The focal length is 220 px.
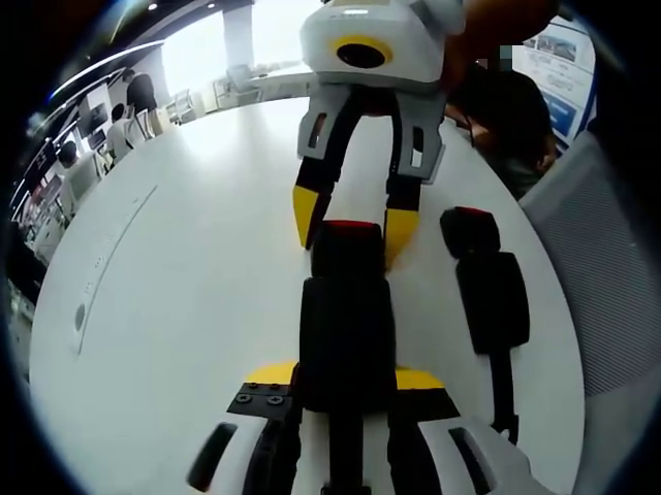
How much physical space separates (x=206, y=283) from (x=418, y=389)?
16.7 cm

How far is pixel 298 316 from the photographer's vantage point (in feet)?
0.464

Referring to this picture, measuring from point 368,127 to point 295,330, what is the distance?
358 mm

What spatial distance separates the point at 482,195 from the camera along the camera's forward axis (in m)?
0.229

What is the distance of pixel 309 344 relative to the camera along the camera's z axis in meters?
0.104

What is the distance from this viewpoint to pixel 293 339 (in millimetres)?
132

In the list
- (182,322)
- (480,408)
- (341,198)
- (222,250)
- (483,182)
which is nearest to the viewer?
(480,408)

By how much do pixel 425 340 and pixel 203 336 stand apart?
0.155 meters

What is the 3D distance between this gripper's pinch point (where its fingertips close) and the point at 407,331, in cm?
4.7

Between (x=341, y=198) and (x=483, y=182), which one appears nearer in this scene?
(x=341, y=198)

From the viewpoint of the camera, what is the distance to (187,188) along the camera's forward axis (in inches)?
9.36

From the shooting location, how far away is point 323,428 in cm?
10.0

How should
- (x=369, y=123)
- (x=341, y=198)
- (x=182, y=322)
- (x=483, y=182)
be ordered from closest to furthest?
(x=182, y=322), (x=341, y=198), (x=483, y=182), (x=369, y=123)

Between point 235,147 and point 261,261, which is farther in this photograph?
point 235,147

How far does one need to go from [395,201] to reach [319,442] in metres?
0.157

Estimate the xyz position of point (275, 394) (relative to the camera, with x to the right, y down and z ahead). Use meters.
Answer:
(-0.027, 0.054, 0.074)

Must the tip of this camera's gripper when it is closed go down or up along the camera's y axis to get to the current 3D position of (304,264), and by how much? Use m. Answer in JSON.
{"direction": "up", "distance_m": 0.057}

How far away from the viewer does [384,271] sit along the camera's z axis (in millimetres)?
160

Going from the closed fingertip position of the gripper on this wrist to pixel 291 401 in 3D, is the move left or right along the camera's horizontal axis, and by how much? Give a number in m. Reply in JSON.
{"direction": "left", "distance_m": 0.023}

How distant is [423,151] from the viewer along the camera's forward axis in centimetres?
11.9

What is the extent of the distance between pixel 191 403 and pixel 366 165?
296 millimetres

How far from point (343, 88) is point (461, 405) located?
8.77 inches

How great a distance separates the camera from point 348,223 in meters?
0.155

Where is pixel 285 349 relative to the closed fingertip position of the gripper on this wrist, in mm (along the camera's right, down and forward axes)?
(-39, -3, 12)

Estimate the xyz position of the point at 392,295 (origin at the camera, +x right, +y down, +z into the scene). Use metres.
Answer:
(0.037, 0.023, 0.151)

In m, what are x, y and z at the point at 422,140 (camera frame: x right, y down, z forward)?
(0.052, -0.078, 0.117)

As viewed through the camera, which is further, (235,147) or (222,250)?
(235,147)
